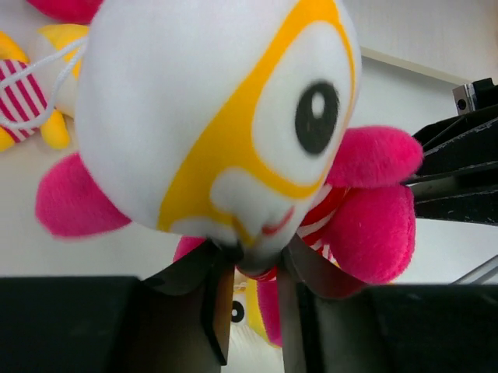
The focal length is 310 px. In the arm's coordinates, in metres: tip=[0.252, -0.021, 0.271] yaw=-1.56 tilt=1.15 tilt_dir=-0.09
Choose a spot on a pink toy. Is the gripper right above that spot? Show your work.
Pink toy: pixel (78, 12)
Going straight down, the gripper lands at: (254, 226)
Error right in the picture ≈ -0.188 m
Error up in the picture ≈ 0.299 m
Picture right, in the arm's axes = (cos(yaw), sin(yaw)) = (cos(-1.56), sin(-1.56)) = (0.011, -1.000)
Picture up, in the arm's axes = (-sin(yaw), cos(yaw)) = (1.000, 0.011)
Move = error right × picture right + error up × picture up = -0.188 × (0.011, -1.000) + 0.299 × (1.000, 0.011) = (0.297, 0.191) m
Target = tip + move = (0.252, -0.021) + (0.297, 0.191) = (0.549, 0.170) m
Distance to move = √(0.297² + 0.191²) = 0.353 m
Lined up (within 0.02 m)? 0.353 ≥ 0.02, so no
